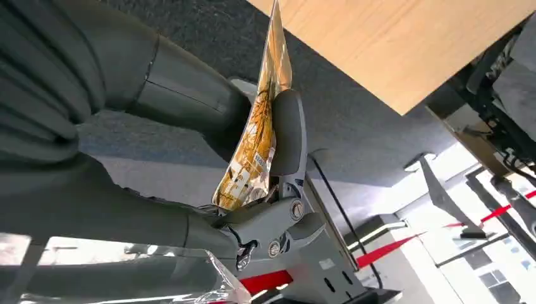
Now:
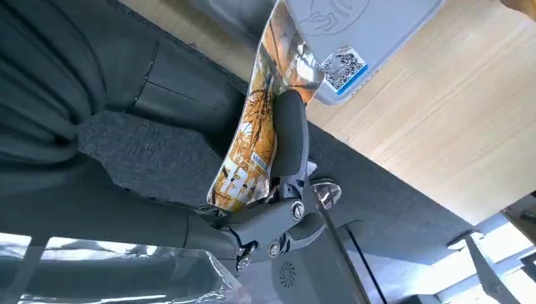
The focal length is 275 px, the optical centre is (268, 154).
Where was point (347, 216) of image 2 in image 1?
[312, 145]
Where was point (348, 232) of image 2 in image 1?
[313, 161]
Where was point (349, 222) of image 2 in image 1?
[314, 151]
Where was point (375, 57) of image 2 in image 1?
out of view
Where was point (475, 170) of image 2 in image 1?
[393, 42]
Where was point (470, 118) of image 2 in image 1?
out of view
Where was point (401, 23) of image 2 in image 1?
out of view
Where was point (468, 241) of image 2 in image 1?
[422, 162]
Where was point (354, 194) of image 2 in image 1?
[316, 121]
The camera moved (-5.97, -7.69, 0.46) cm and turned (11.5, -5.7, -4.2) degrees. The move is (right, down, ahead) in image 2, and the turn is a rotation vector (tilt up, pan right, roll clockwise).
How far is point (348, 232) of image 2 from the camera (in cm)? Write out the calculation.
Match in image 1: (313, 161)
Lens distortion: small
With the camera's turn undone = (313, 161) rotated by (-11.5, 5.7, 4.2) degrees = (341, 223)
Shift in y = 223 - 232 = -9 px, too small to triangulate
Estimated depth: about 215.9 cm
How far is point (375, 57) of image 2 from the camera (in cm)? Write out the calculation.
Match in image 1: out of view, so can't triangulate
Estimated depth: about 14.7 cm
